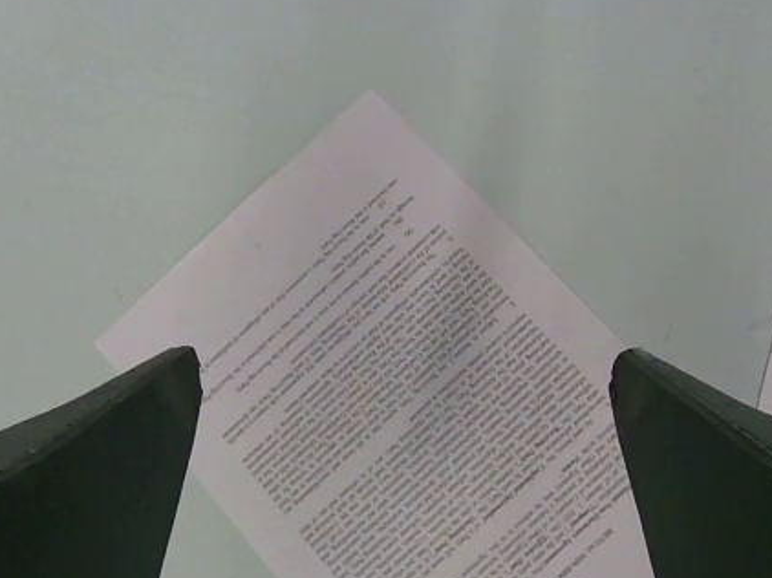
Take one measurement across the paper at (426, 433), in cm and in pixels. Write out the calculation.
Real size ≈ 20.8 cm
Edge pixels: (272, 569), (579, 300)
Size in pixels = sqrt((579 - 272)^2 + (569 - 300)^2) = 408 px
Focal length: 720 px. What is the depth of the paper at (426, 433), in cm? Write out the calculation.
Depth = focal length * real size / size in pixels = 720 * 20.8 / 408 = 36.7 cm
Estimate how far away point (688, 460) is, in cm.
11.1
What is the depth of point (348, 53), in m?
0.407
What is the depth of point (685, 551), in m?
0.113
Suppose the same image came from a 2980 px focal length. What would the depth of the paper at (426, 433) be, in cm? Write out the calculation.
Depth = focal length * real size / size in pixels = 2980 * 20.8 / 408 = 151.9 cm
